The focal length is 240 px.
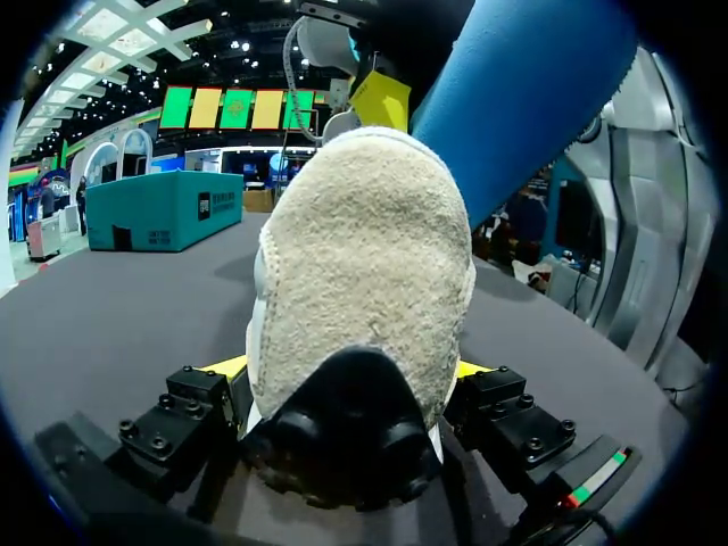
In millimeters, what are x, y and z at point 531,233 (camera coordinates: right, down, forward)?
(2683, -558, 2896)

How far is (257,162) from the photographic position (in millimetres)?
4240

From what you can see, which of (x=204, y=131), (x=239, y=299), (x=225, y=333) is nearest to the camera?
(x=225, y=333)

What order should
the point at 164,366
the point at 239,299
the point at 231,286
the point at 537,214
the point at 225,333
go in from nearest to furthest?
the point at 164,366, the point at 225,333, the point at 239,299, the point at 231,286, the point at 537,214

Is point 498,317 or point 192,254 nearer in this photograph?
point 498,317

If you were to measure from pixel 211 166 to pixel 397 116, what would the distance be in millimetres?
5682

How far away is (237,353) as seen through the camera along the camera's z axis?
0.481ft

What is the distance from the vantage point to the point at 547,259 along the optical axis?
66.51 inches

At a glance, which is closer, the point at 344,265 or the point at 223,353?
the point at 344,265

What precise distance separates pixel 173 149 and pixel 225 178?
5882mm

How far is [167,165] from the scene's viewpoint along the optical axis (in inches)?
156.91

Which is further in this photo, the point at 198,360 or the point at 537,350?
the point at 537,350

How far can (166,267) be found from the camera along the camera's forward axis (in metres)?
0.268

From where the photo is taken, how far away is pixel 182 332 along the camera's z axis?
0.501 feet

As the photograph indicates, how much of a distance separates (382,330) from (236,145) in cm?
566.4

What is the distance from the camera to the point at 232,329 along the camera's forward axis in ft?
0.565

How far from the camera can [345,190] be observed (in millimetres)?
57

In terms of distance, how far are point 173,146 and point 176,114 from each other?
0.825 meters

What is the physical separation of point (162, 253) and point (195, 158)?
5.587 meters

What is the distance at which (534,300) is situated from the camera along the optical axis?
0.289 meters

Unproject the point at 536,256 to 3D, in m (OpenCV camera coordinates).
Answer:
(2.626, -0.204, 2.753)

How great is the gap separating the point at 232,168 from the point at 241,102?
1.709 metres

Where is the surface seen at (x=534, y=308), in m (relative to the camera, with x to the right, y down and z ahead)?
(0.247, 0.053, 0.262)
